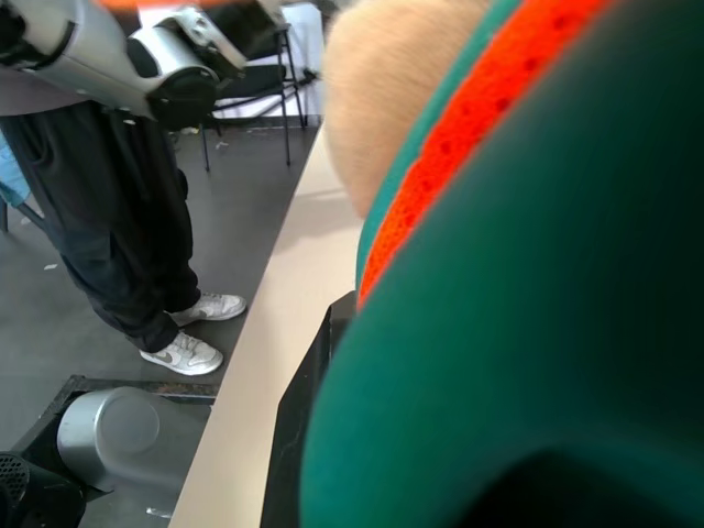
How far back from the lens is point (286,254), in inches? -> 16in
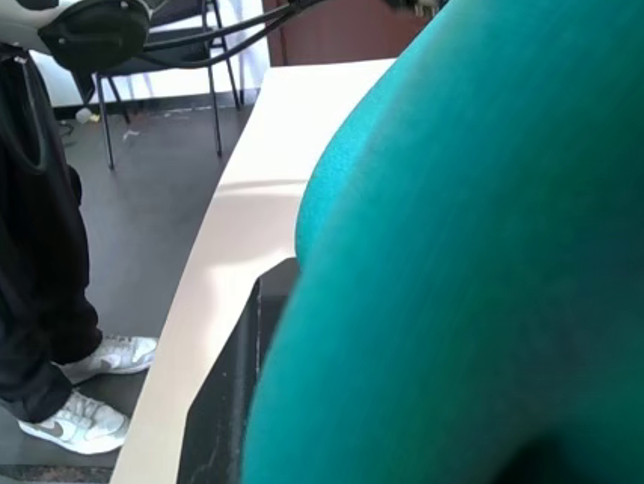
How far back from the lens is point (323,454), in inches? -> 2in
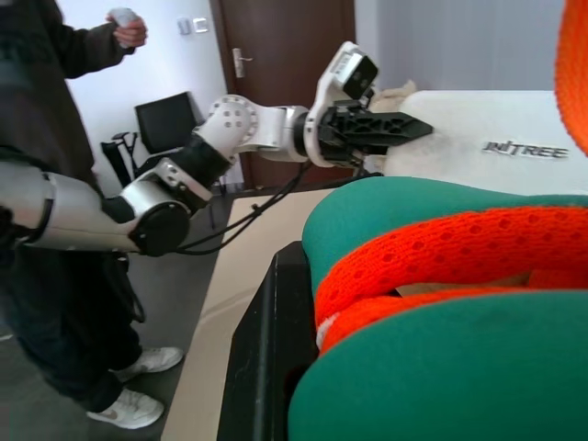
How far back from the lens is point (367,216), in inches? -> 3in
